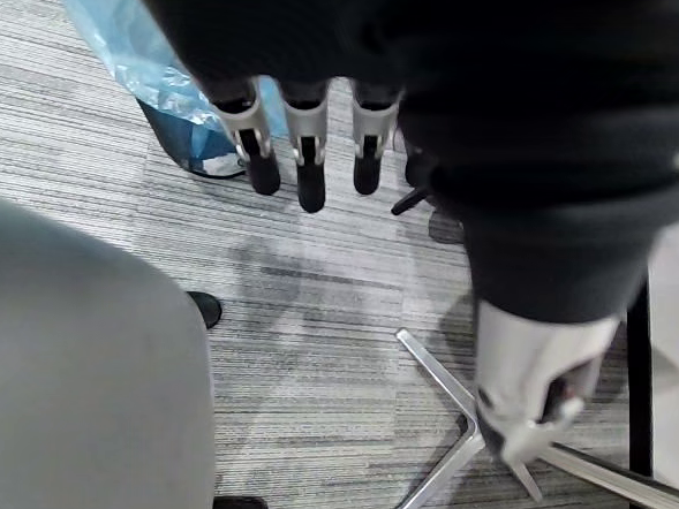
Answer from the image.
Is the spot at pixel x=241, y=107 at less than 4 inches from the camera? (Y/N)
N
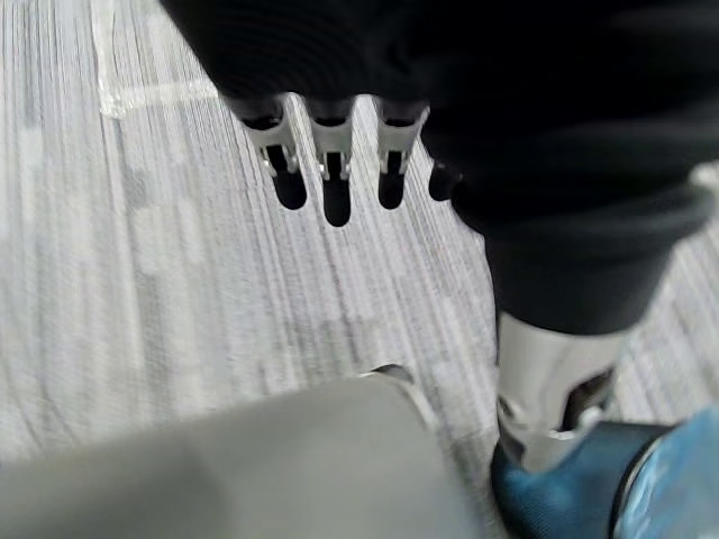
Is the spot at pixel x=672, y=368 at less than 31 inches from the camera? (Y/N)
Y
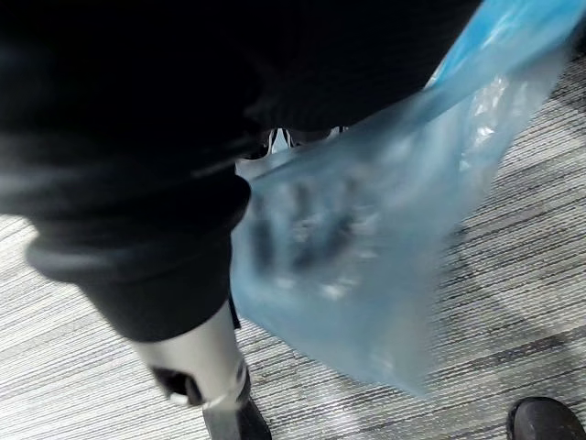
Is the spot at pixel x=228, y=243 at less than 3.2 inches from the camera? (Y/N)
Y
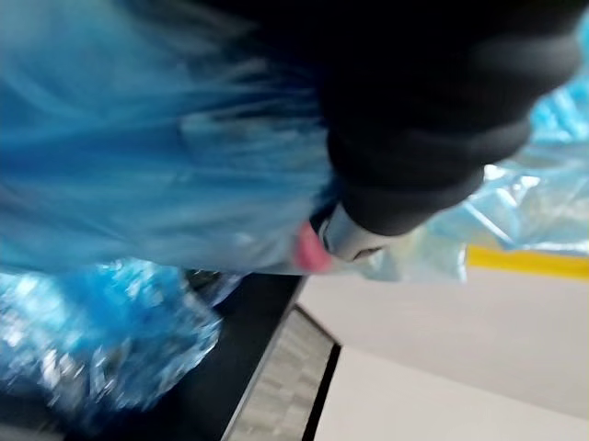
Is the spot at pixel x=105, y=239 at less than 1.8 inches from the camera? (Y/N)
N
